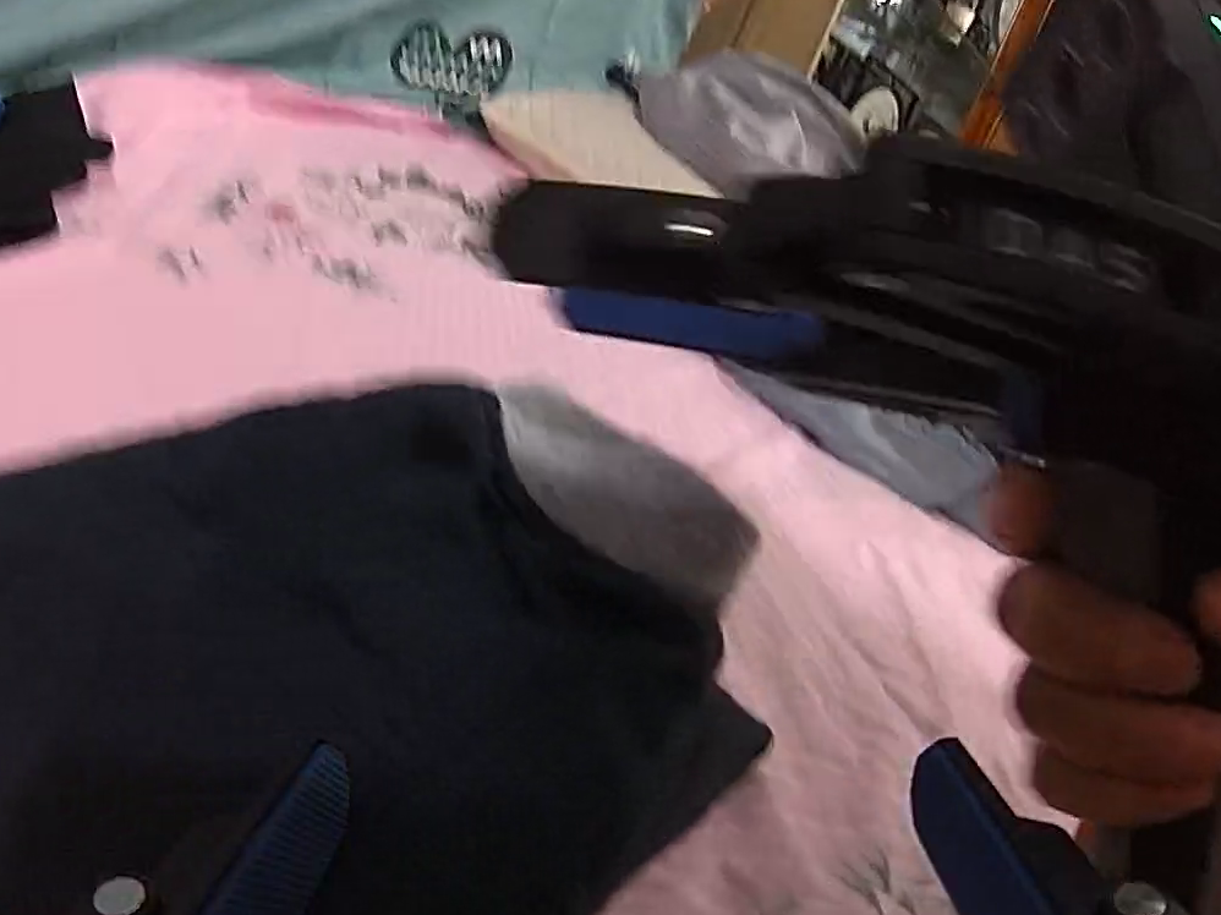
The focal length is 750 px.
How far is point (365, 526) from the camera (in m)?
0.166
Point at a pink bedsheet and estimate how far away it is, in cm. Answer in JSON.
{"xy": [12, 395], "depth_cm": 22.4}
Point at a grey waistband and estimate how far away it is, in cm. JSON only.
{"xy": [625, 491], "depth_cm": 19.2}
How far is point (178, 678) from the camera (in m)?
0.125
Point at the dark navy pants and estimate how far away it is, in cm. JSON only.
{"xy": [184, 686], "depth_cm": 12.4}
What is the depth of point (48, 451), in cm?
21.5
